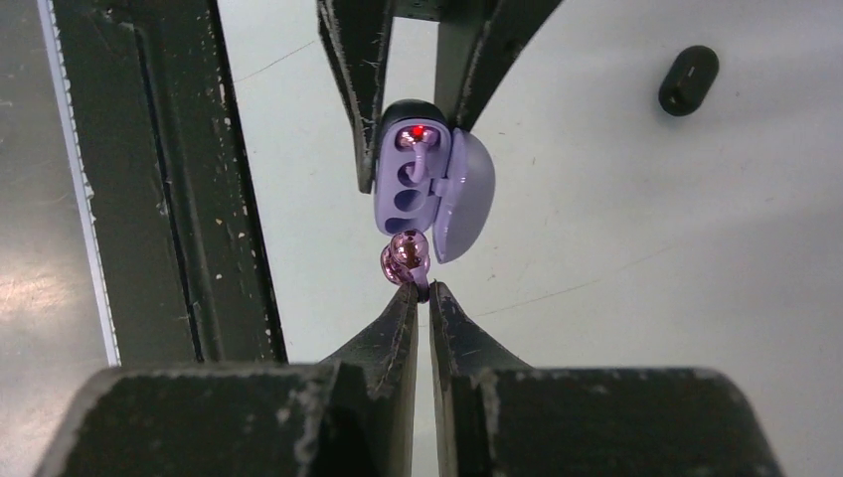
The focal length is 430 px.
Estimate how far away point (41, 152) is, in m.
0.34
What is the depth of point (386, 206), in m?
0.18
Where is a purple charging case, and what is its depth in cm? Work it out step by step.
Location: (446, 204)
Edges: (377, 173), (493, 192)
Span in the image = sqrt((493 - 377)^2 + (192 - 173)^2) = 118 px
Real span: about 4.7 cm
Depth = focal length * real span / span in the image = 430 * 4.7 / 118 = 17.1 cm
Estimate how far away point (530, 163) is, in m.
0.38
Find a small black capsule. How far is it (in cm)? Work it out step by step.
Location: (695, 69)
Edges: (670, 113), (707, 47)
Span in the image = sqrt((707 - 670)^2 + (113 - 47)^2) = 76 px
Real span: about 6.5 cm
Depth = focal length * real span / span in the image = 430 * 6.5 / 76 = 36.8 cm
